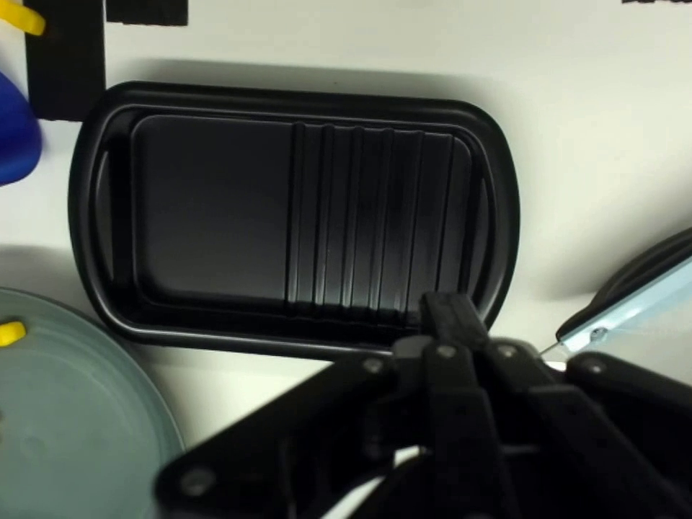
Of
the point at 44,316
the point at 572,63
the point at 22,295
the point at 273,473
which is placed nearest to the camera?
the point at 273,473

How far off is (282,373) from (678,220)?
0.26 meters

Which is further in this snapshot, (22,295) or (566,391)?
(22,295)

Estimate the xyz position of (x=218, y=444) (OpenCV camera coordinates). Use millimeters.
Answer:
(-23, 33, 95)

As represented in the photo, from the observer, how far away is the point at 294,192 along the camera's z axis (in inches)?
12.76

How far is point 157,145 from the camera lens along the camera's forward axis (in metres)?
0.33

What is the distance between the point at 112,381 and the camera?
35.8 centimetres

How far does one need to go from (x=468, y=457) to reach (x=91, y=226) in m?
0.29

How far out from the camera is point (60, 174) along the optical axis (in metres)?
0.34

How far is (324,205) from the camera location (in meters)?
0.33

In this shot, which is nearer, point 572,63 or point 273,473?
point 273,473

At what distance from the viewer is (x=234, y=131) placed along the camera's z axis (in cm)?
31.9

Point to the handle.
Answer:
(646, 261)

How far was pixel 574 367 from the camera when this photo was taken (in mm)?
120

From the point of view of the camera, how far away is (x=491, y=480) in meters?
0.08

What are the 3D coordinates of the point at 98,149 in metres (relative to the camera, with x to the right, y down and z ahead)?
(-0.141, -0.063, 0.301)

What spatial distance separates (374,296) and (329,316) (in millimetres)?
32

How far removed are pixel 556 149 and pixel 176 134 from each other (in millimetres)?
226
